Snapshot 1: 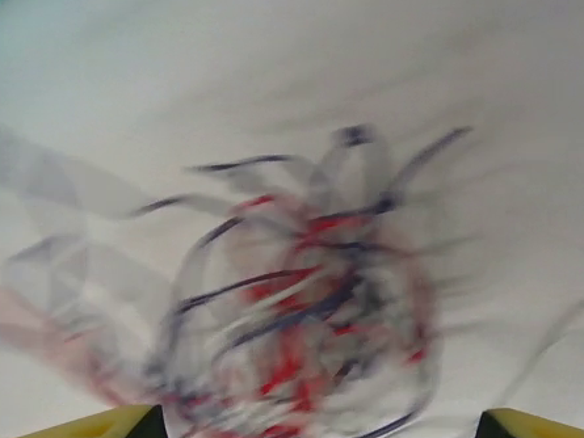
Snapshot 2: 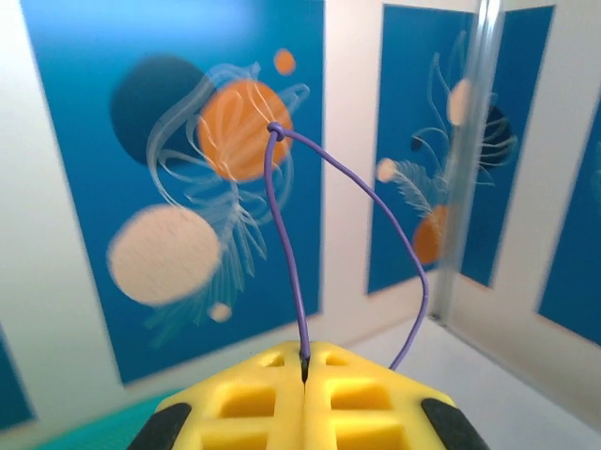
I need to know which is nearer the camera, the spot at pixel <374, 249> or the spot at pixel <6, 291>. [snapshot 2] the spot at pixel <6, 291>
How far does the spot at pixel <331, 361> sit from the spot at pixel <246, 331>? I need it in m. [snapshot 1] 0.036 m
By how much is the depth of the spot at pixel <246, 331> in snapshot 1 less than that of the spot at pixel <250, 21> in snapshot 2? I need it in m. 0.346 m
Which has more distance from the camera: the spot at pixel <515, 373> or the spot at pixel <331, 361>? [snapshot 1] the spot at pixel <331, 361>
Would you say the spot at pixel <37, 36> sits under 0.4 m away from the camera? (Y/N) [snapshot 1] Y
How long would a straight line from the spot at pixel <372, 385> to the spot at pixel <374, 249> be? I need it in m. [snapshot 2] 0.791 m
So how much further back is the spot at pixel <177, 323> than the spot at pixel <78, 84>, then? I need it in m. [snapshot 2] 0.187 m
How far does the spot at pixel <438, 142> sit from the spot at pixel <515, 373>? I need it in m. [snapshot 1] 0.076 m
